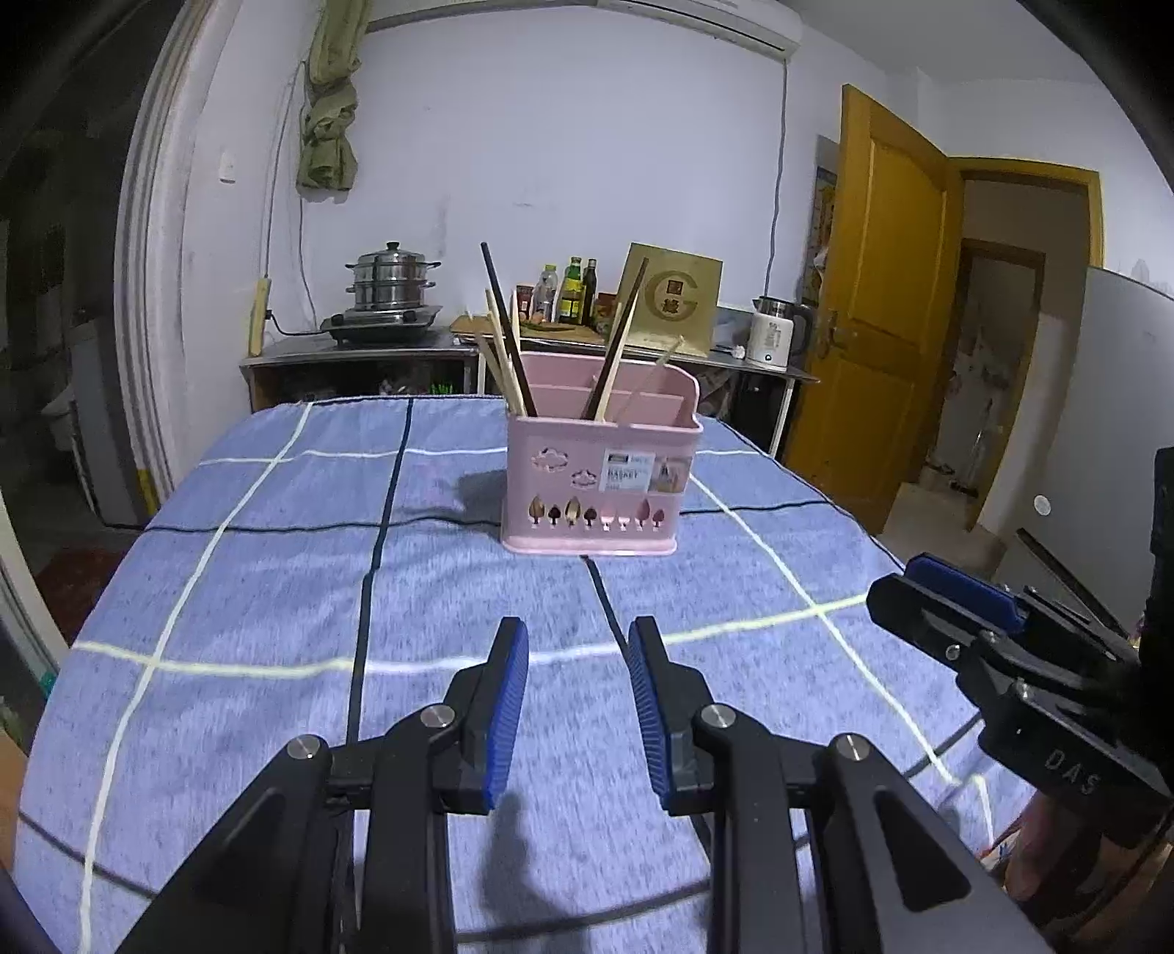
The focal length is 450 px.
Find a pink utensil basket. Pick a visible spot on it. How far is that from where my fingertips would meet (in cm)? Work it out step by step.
Where the fingertips would meet: pixel (581, 630), depth ~ 13.1 cm
Pink utensil basket: pixel (621, 478), depth ~ 33.7 cm
Forward = object depth - fingertip depth = 33.7 - 13.1 = 20.6 cm
Right of the fingertips ~ 3.0 cm
Down from the fingertips ~ -6.0 cm
Total distance = sqrt(forward**2 + right**2 + down**2) = sqrt(20.6**2 + 3.0**2 + (-6.0)**2) = 21.7 cm
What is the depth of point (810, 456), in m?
1.590
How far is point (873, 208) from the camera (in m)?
1.114
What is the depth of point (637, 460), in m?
0.330
